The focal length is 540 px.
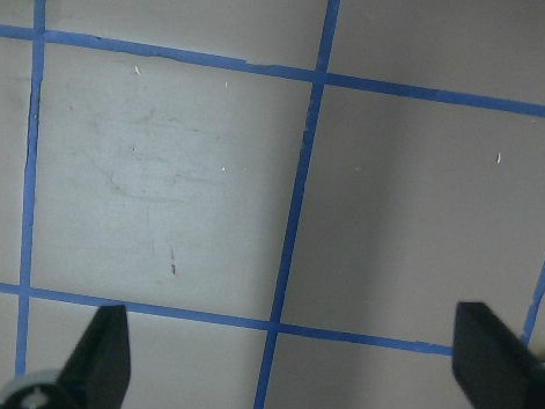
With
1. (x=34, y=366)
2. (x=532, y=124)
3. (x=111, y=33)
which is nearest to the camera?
(x=111, y=33)

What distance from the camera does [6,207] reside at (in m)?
0.48

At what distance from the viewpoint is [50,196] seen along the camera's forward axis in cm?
48.4

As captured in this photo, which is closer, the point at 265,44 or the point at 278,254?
the point at 265,44

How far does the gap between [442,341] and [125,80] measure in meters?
0.38

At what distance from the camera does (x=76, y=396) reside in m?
0.10

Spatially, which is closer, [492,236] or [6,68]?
[6,68]

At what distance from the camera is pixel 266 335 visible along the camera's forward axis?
0.52m

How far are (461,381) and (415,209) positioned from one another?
370 mm

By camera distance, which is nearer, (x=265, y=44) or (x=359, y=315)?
(x=265, y=44)

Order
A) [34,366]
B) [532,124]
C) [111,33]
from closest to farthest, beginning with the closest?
[111,33]
[532,124]
[34,366]

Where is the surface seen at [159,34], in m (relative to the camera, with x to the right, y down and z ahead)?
(-0.098, -0.147, 0.455)

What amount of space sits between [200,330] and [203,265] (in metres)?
0.07

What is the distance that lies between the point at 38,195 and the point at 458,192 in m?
0.38

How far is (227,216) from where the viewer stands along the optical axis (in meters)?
0.49

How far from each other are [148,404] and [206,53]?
0.34 m

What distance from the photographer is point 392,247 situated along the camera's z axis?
507mm

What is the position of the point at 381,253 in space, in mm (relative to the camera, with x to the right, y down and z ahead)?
(101, 45, 508)

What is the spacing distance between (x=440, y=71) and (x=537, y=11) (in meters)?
0.10

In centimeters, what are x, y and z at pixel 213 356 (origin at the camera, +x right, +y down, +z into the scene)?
(-5.8, 14.7, 52.6)

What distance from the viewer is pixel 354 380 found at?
0.54 metres

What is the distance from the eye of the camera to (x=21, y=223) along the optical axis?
1.603ft

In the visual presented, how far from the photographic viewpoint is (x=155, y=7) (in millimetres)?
450
